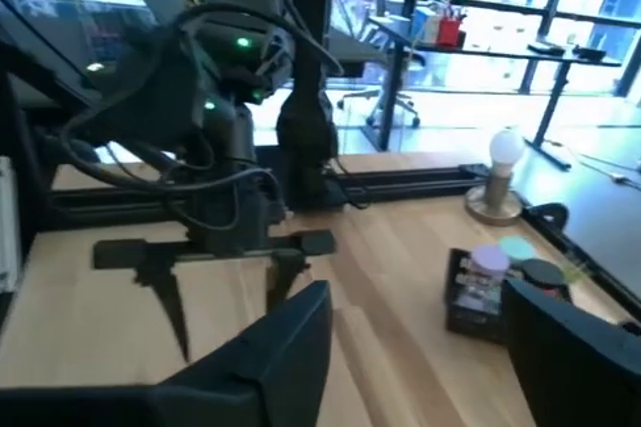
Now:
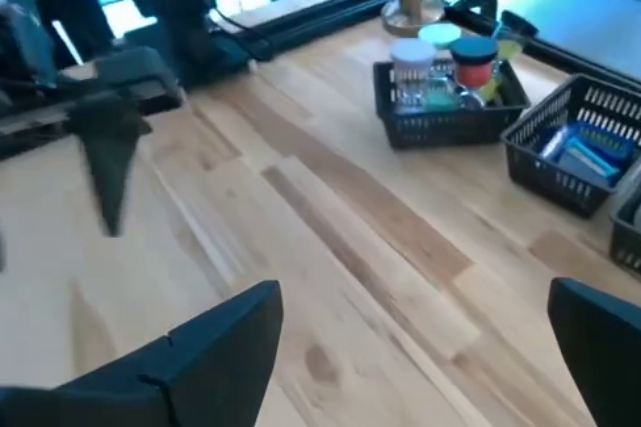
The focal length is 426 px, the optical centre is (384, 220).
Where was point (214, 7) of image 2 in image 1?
[335, 156]
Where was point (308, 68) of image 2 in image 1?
[390, 224]
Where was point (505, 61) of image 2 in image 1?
[565, 285]
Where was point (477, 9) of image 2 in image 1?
[550, 218]
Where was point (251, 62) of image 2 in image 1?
[346, 205]
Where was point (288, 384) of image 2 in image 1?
out of view
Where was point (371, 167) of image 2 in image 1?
[422, 340]
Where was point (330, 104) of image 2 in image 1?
[402, 265]
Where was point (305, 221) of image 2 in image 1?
[352, 373]
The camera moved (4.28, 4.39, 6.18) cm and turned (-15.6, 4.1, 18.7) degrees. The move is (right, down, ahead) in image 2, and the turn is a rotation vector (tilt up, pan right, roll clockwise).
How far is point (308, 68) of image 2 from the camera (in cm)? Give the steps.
In image 1: (390, 224)
Lens distortion: small
With the camera's turn undone = (390, 224) rotated by (15.6, -4.1, -18.7) degrees = (341, 110)
Shift in y = 110 − 68 = 42 px
Pixels from centre = 110 − 220 = -110 px
Depth = (focal length × move down − pixels from centre × move ahead) ÷ shift = (426 × 4.39 − (-110) × 6.18) ÷ 42 = (1870.14 − (-679.8)) ÷ 42 = 2549.94 ÷ 42 = 60.7 cm
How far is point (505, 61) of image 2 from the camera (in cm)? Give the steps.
In image 1: (565, 285)
Lens distortion: small
With the camera's turn undone = (565, 285) rotated by (15.6, -4.1, -18.7) degrees = (525, 114)
Shift in y = 114 − 61 = 53 px
Pixels from centre = 114 − 220 = -106 px
Depth = (focal length × move down − pixels from centre × move ahead) ÷ shift = (426 × 4.39 − (-106) × 6.18) ÷ 53 = (1870.14 − (-655.08)) ÷ 53 = 2525.22 ÷ 53 = 47.6 cm
